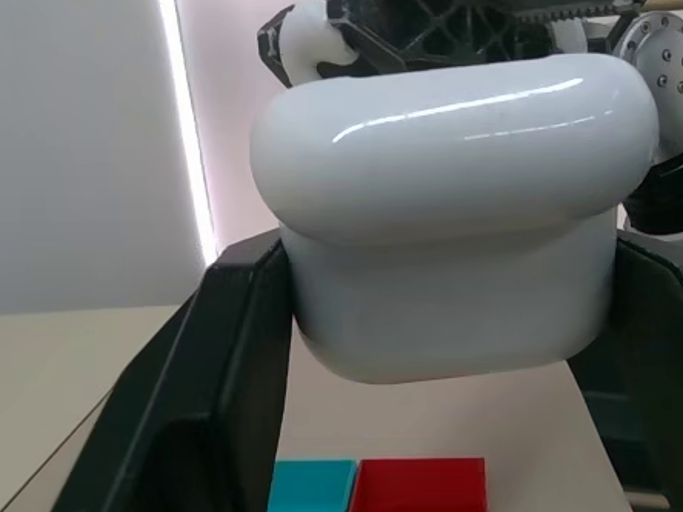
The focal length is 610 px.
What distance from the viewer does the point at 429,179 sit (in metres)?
0.073

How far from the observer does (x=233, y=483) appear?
0.068 meters

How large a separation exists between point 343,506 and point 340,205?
0.309m

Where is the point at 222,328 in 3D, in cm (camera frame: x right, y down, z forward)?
(-1.4, 0.8, 7.2)

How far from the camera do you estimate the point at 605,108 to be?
71 mm

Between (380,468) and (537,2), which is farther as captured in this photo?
(380,468)

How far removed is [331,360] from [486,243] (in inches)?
1.20

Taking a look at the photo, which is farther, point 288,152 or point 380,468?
point 380,468

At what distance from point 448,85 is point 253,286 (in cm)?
3.6

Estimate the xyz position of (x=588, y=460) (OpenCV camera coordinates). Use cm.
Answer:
(14.9, 12.4, 36.0)

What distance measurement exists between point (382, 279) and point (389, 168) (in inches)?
0.83

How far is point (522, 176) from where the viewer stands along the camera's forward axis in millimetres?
72

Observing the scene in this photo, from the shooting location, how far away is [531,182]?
0.072m

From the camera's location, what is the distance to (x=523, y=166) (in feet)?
0.235

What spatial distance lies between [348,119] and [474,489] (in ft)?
1.038

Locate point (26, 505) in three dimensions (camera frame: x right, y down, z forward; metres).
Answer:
(-0.198, 0.157, 0.405)

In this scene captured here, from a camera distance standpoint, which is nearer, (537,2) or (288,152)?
(288,152)

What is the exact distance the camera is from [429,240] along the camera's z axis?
8.4cm

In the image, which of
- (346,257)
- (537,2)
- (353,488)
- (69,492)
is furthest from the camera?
(353,488)

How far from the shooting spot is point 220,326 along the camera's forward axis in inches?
2.84

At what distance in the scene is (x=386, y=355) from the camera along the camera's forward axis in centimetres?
9.2

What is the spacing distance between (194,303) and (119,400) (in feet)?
0.048

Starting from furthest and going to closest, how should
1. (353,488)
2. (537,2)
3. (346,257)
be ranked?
(353,488) → (537,2) → (346,257)
